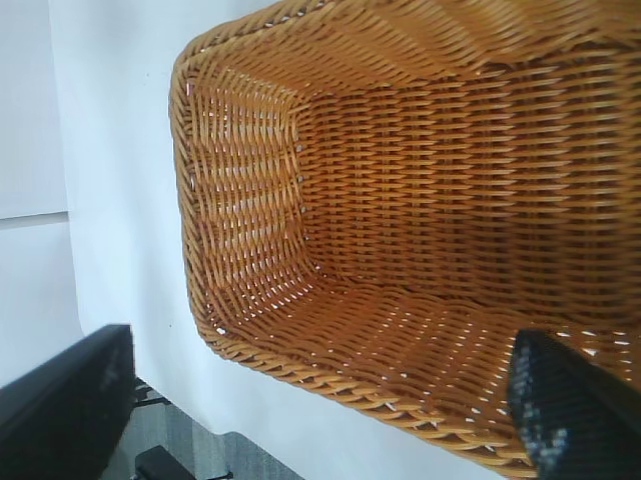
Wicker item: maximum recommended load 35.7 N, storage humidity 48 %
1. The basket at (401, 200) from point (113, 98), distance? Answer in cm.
It's about 38.8 centimeters.
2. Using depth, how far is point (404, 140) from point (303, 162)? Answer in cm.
Looks like 8.2 centimeters.
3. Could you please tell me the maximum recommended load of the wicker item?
35.7 N
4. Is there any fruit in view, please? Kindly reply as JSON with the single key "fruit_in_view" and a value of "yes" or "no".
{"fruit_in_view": "no"}
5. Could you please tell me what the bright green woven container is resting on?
The woven container is actually brown rather than bright green, and it rests on a white surface.
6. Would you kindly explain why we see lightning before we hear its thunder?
Light travels much faster than sound, so the flash reaches us first.
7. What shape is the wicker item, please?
Rectangular with rounded corners
